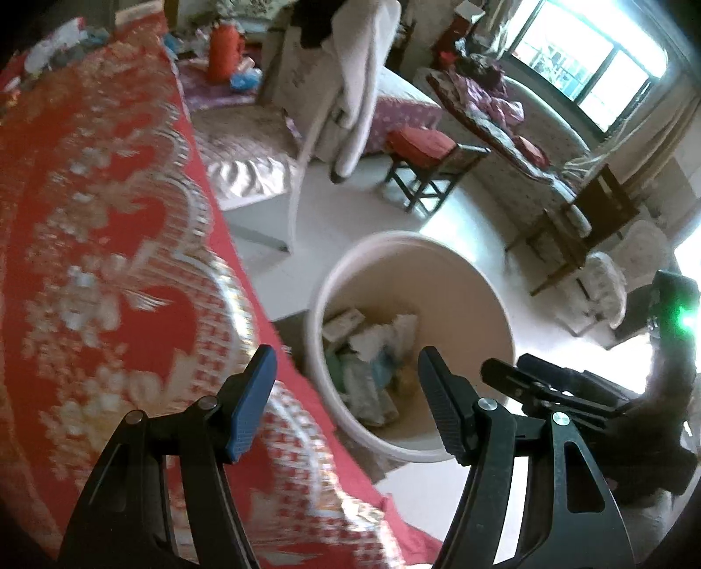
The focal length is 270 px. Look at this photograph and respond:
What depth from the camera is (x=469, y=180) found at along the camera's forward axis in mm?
1873

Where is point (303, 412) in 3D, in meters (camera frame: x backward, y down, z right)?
(-0.172, 0.087, -0.030)

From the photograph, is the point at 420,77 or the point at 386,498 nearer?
the point at 386,498

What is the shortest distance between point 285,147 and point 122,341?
72.7 centimetres

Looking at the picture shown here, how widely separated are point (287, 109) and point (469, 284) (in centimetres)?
80.0

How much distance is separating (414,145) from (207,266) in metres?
1.230

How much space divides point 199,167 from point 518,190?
2077 millimetres

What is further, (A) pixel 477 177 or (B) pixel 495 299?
(A) pixel 477 177

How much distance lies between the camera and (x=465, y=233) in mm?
1515

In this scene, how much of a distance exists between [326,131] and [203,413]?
721 millimetres

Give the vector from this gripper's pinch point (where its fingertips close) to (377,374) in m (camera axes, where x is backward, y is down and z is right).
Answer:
(-0.287, 0.106, 0.049)

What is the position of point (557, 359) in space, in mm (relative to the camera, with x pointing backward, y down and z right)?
(-1288, 459, 1344)

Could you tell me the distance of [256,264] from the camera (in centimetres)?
101.3

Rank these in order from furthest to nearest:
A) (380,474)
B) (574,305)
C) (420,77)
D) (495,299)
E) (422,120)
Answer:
(420,77), (574,305), (422,120), (380,474), (495,299)

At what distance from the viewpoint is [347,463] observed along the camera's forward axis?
166 mm

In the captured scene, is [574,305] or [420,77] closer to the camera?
[574,305]

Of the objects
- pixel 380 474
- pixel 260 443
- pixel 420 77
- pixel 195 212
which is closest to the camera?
pixel 260 443

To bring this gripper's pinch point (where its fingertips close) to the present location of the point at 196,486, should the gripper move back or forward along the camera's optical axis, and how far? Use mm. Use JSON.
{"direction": "back", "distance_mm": 88}

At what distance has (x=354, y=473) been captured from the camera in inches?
6.43

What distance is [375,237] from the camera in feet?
1.016

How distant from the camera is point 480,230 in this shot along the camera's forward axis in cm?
158.2

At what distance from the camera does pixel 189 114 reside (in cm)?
69.8

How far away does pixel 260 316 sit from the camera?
0.661ft

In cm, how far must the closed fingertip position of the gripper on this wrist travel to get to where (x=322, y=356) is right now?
10.2

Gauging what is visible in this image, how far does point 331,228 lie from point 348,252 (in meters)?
0.941

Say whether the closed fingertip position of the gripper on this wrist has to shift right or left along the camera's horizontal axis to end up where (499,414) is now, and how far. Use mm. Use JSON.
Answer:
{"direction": "right", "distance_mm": 47}

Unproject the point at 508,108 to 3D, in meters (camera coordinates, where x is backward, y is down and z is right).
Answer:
(-1.651, -1.553, 1.407)
